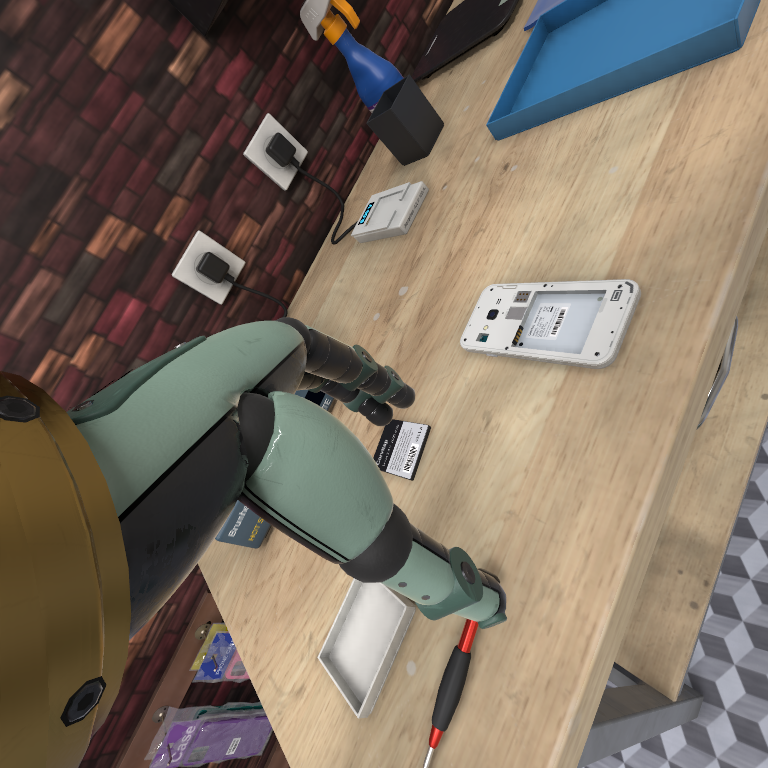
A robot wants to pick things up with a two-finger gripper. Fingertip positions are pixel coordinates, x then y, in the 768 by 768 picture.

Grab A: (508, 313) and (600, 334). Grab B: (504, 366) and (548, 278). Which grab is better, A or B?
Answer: B

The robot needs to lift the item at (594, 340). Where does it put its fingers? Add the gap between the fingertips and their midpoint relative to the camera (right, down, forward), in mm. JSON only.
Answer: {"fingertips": [[518, 371], [559, 275]], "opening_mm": 90, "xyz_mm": [126, -50, 325]}

